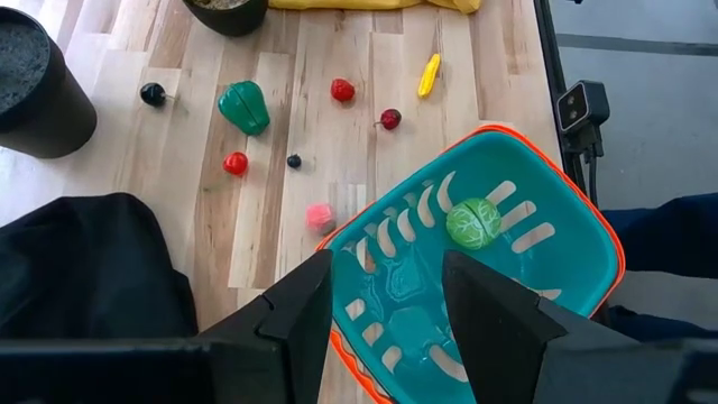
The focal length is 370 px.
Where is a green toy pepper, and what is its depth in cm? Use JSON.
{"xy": [242, 108], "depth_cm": 37.1}
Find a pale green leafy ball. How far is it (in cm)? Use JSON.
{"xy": [475, 218], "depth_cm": 35.6}
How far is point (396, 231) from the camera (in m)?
0.37
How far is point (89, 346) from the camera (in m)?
0.04
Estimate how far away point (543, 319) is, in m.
0.07
